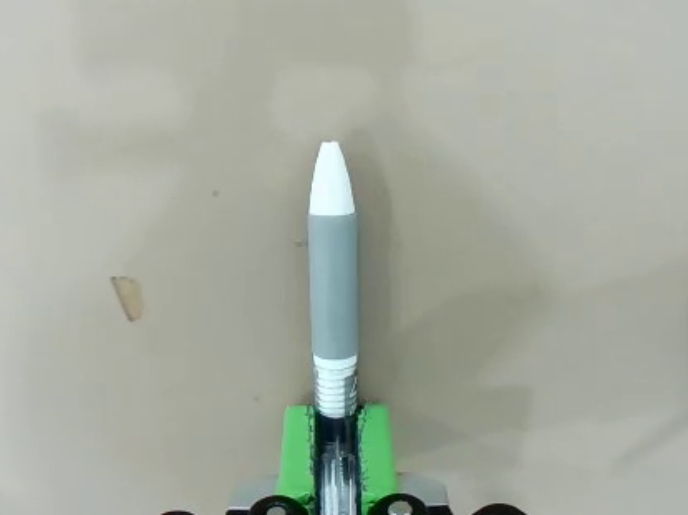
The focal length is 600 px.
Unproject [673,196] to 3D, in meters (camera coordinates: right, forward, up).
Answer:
(0.086, 0.141, 0.017)

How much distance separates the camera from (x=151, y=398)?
156 mm

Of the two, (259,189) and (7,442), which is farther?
(7,442)

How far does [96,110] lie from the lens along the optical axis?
135 millimetres

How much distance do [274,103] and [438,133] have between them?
1.51 inches

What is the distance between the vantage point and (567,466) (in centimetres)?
16.2

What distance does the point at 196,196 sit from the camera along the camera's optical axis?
0.462ft

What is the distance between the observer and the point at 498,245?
14.5 cm

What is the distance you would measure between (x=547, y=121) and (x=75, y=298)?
12.8cm

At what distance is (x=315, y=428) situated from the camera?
146 millimetres

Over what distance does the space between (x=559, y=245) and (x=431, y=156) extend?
0.040 metres

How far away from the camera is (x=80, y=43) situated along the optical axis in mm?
130

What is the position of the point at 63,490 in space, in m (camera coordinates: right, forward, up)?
(-0.088, 0.165, -0.073)

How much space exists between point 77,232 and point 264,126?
55mm

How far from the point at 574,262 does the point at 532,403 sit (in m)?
0.041

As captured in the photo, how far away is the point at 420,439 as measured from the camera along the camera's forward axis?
159 mm

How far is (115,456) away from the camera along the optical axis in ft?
0.529

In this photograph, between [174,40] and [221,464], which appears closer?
[174,40]

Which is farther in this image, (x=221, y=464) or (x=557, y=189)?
(x=221, y=464)

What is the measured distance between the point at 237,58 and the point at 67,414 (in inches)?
4.34

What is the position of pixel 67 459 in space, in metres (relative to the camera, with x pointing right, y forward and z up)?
(-0.084, 0.162, -0.061)
